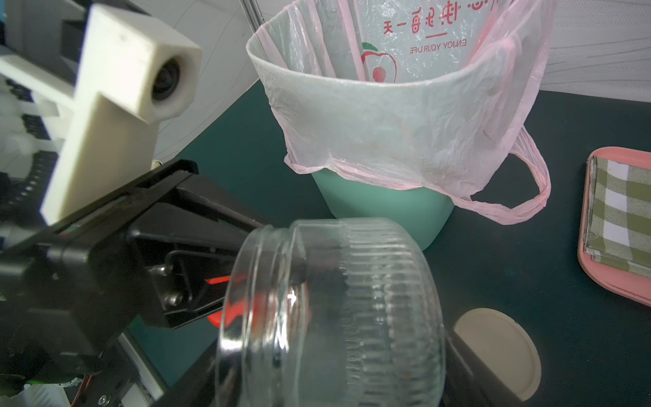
Along the camera's viewing axis, the pink bag located at <405, 116> is 0.14 m out.
The camera is separated from point <304, 318> by 0.07 m.
Along the optical axis, point <452, 244> lies beyond point <182, 311> by 0.22 m.
